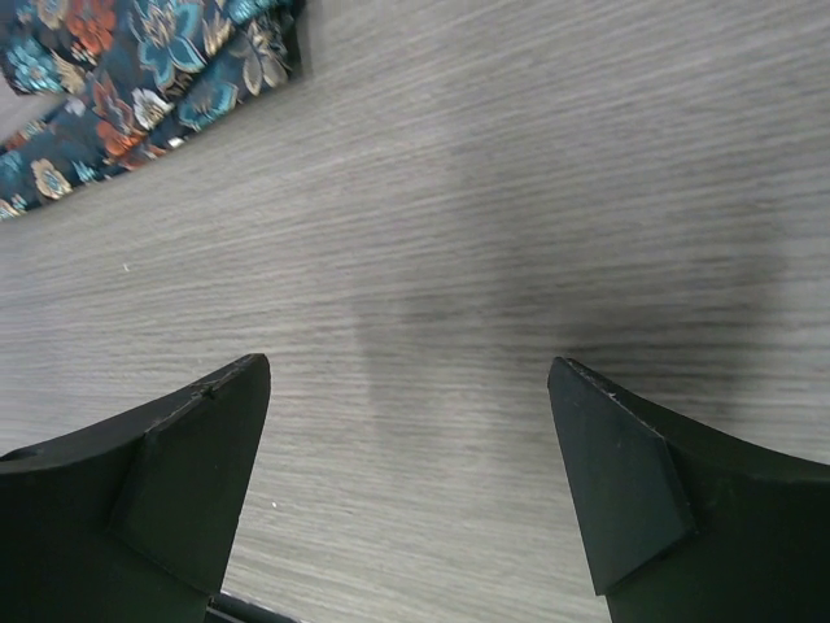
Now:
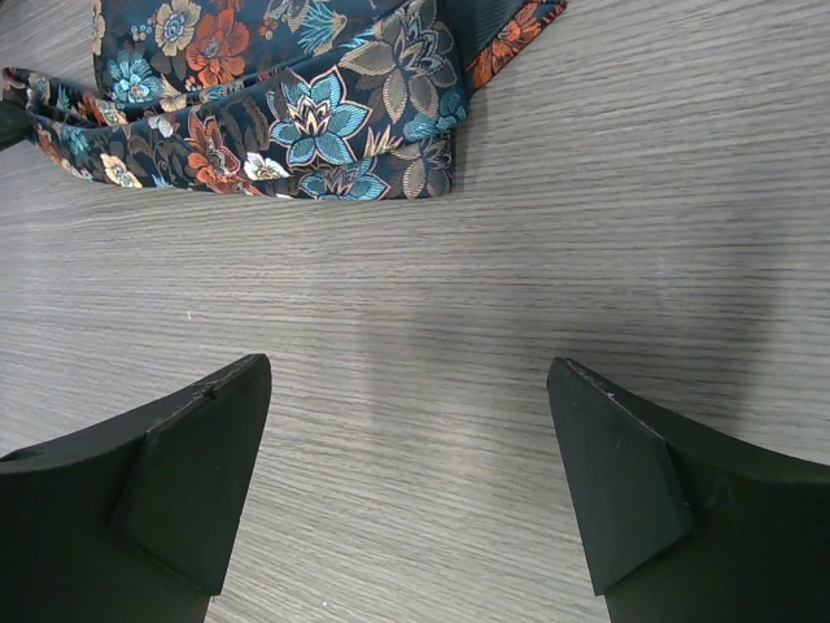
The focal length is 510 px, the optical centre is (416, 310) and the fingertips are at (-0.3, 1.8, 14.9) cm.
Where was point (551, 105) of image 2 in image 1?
out of view
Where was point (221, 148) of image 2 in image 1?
[116, 103]
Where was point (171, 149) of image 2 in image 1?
[85, 127]
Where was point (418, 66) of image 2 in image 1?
out of view
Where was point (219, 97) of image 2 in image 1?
[106, 55]
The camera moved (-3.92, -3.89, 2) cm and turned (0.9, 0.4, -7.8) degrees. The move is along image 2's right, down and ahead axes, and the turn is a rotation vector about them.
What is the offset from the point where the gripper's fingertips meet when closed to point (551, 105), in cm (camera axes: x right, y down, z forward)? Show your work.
Match in image 1: out of view, so can't triangulate
Estimated depth ~ 14.9 cm
Right of the camera = (x - centre x) * depth / focal length = (551 - 416) * 14.9 / 510 = 3.9 cm
Down from the camera = (y - centre y) * depth / focal length = (105 - 310) * 14.9 / 510 = -6.0 cm
Offset = (right, down, depth) - fingertips = (3.9, -6.0, 14.9) - (-0.3, 1.8, 14.9) = (4.2, -7.8, 0.0) cm
Would closing now pinch that exact spot? no
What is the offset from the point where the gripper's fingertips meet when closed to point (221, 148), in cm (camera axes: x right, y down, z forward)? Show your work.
Match in image 1: (116, 103)
Lens distortion: small
Without the rotation = (116, 103) rotated by (-0.9, -0.4, 7.8) degrees = (144, 73)
Parallax in x = 144 - 221 = -77 px
Pixels from centre = 144 - 416 = -272 px
Depth = (focal length * move right - pixels from centre * move ahead) / parallax = (510 * (-3.92) - (-272) * 2) / (-77) = (-1999.2 - (-544)) / (-77) = -1455.2 / (-77) = 18.9 cm
Right of the camera = (x - centre x) * depth / focal length = (221 - 416) * 18.9 / 510 = -7.2 cm
Down from the camera = (y - centre y) * depth / focal length = (148 - 310) * 18.9 / 510 = -6.0 cm
Offset = (right, down, depth) - fingertips = (-7.2, -6.0, 18.9) - (-0.3, 1.8, 14.9) = (-6.9, -7.8, 4.0) cm
Would closing now pinch that exact spot? no
